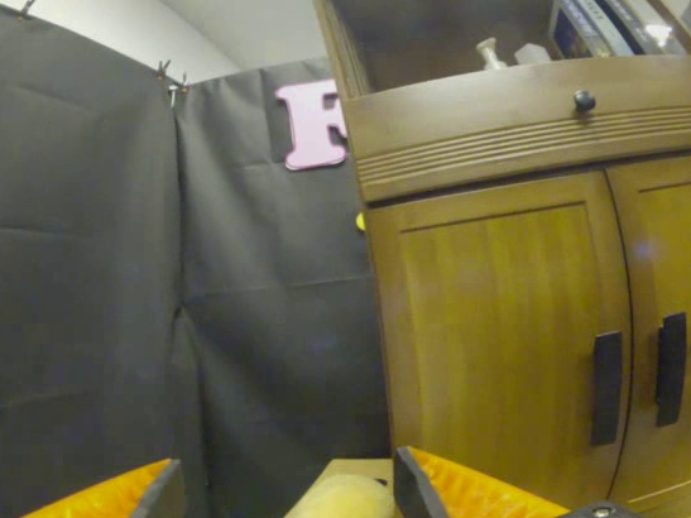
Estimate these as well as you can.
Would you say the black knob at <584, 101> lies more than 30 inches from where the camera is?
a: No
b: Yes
a
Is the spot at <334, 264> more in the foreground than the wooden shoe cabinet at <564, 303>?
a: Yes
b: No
b
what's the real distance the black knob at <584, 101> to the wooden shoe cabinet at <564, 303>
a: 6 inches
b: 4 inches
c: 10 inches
c
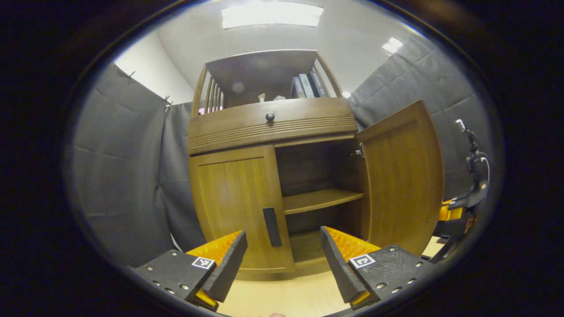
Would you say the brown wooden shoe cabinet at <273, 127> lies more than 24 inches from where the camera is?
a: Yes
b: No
b
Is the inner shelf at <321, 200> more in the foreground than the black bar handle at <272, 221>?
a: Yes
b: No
b
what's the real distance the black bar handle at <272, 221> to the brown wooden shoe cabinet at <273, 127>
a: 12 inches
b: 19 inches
a
